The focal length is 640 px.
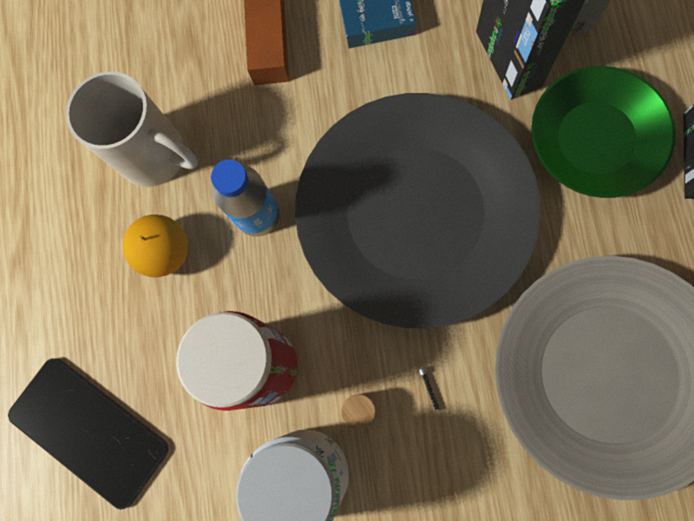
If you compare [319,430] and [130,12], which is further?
[130,12]

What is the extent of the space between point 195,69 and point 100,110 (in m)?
0.124

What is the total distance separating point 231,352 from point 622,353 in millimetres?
372

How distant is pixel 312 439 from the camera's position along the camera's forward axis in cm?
53.8

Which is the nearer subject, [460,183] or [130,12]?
[460,183]

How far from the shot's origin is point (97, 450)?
0.627m

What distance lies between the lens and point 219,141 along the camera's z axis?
0.691 meters

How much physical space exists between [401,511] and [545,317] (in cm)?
23.0

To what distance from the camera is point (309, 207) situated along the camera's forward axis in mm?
649

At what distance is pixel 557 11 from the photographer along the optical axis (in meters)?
0.527

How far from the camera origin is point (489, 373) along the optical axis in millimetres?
624

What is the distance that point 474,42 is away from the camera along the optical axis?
0.693 m

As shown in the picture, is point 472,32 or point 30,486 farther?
point 472,32

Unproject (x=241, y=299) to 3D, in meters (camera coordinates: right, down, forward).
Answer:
(-0.108, 0.039, 0.655)

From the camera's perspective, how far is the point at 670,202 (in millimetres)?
645

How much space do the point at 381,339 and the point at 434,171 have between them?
182 millimetres

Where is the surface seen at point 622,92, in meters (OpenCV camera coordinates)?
(0.283, -0.172, 0.659)
